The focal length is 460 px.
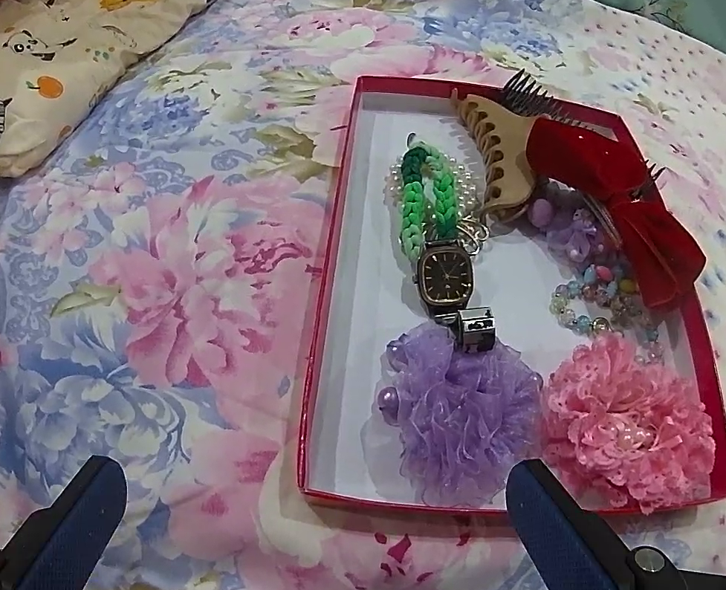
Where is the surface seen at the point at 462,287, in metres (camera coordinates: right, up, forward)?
(0.051, 0.004, 0.230)

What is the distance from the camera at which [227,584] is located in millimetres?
159

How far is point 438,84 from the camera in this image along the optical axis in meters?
0.312

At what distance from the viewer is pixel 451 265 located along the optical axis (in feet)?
0.747

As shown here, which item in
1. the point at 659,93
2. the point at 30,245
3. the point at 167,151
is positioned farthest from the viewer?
the point at 659,93

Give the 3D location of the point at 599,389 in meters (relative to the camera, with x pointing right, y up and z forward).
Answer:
(0.102, -0.038, 0.176)

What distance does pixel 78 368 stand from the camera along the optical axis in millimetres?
207

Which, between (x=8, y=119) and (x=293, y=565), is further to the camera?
(x=8, y=119)

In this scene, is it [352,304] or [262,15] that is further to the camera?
[262,15]

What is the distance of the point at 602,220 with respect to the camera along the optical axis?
23.2cm

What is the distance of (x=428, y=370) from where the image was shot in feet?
0.605

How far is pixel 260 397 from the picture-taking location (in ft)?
0.674

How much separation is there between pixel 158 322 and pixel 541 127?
24.3 cm

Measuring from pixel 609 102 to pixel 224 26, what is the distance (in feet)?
1.320

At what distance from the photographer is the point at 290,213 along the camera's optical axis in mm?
269

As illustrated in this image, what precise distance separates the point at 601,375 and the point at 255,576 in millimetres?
171

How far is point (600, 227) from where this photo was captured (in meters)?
0.238

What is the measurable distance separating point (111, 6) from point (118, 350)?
0.423m

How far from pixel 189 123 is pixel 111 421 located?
0.230 m

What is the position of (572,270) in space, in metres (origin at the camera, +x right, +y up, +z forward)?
(0.125, 0.016, 0.254)

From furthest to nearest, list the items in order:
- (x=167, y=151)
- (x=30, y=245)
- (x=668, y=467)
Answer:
(x=167, y=151), (x=30, y=245), (x=668, y=467)

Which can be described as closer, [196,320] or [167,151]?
[196,320]

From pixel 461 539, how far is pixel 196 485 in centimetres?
11.7
